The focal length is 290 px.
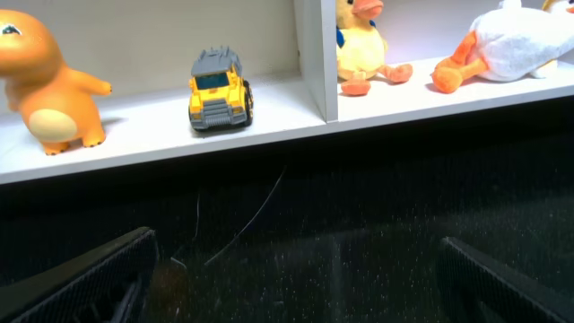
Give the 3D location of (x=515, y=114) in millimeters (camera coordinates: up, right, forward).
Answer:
(73, 360, 442)

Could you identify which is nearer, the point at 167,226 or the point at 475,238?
the point at 475,238

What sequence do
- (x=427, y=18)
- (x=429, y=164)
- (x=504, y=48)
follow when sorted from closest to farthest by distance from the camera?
1. (x=504, y=48)
2. (x=429, y=164)
3. (x=427, y=18)

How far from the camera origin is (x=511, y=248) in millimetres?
255

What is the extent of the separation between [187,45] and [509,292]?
17.70 inches

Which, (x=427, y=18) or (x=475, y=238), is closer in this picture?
(x=475, y=238)

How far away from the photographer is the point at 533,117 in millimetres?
434

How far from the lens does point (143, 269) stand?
0.093 metres

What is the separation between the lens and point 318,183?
1.200ft

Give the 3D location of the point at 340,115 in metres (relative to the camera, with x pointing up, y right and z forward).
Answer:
(0.051, 0.065, 0.318)

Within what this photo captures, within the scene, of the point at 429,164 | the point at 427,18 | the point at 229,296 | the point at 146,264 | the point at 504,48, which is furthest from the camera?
the point at 427,18

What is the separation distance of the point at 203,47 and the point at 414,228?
1.207ft

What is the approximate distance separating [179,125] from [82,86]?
0.105 m

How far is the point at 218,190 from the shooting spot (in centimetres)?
38.0

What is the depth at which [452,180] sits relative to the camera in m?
0.340

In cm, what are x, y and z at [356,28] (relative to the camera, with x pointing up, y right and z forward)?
(16.6, 9.4, 35.9)

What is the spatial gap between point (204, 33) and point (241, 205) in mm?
253

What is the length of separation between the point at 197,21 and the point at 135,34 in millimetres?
90

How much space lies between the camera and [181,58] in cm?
43.2

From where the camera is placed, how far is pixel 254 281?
10.27 inches

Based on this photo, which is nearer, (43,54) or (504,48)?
(43,54)

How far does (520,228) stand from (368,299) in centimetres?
16.7

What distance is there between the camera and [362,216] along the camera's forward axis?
31.0 centimetres
